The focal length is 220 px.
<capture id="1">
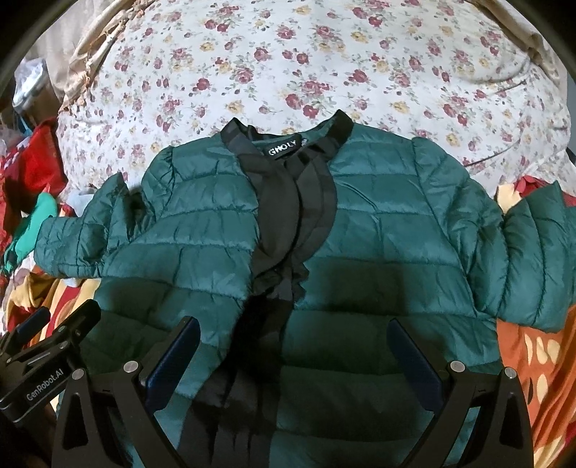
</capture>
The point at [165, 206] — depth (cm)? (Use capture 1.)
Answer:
27.4cm from the camera.
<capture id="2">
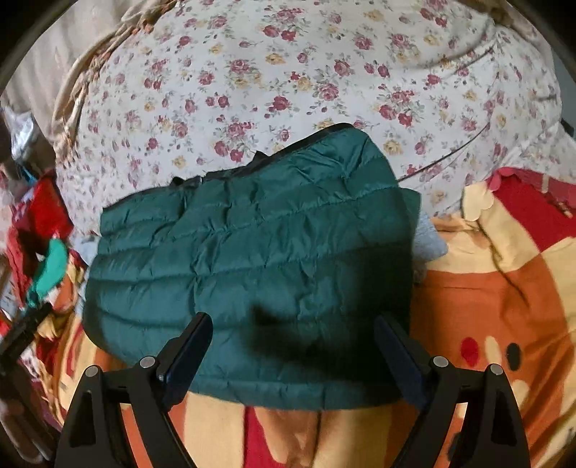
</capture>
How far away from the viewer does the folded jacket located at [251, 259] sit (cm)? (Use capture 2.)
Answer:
That's 17.9cm.
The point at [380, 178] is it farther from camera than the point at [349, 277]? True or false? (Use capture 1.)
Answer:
true
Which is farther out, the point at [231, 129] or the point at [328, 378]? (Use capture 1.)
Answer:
Probably the point at [231, 129].
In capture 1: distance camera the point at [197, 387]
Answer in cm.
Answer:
Estimated at 13.4cm.
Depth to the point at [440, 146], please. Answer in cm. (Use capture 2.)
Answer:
I'd say 23.5cm.
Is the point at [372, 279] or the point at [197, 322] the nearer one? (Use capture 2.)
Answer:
It's the point at [197, 322].
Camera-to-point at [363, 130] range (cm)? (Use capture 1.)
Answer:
It's 24.4cm away.
